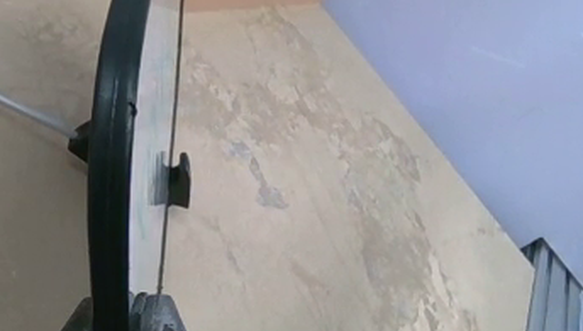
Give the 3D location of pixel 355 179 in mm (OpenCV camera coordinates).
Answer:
(49, 12, 616)

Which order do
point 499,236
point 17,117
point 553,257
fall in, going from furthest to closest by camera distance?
point 553,257 → point 499,236 → point 17,117

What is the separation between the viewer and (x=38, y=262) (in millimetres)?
311

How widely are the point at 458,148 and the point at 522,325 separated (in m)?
0.227

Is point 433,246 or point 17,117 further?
point 433,246

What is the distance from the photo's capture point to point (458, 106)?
84.0 centimetres

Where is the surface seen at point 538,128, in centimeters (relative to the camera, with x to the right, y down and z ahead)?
(25.4, -3.8, 82.1)

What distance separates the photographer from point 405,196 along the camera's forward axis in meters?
0.672

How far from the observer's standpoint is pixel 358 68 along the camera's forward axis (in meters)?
0.775

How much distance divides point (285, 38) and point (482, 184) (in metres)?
0.316

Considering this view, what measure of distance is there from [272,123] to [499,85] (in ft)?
1.152

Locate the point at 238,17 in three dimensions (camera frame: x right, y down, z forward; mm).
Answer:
(-48, -125, 626)

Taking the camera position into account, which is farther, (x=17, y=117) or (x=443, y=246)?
(x=443, y=246)

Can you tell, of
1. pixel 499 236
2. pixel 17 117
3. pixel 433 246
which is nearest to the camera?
pixel 17 117

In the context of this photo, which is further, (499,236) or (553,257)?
(553,257)

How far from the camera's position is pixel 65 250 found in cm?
32.9

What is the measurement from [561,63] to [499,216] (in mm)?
181

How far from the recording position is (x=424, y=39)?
829 millimetres

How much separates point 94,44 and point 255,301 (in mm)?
186

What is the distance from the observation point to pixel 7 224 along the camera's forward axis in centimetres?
31.0

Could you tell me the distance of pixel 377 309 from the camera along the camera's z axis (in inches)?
20.38

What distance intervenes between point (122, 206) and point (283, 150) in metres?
0.457

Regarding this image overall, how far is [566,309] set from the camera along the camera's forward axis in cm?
80.3
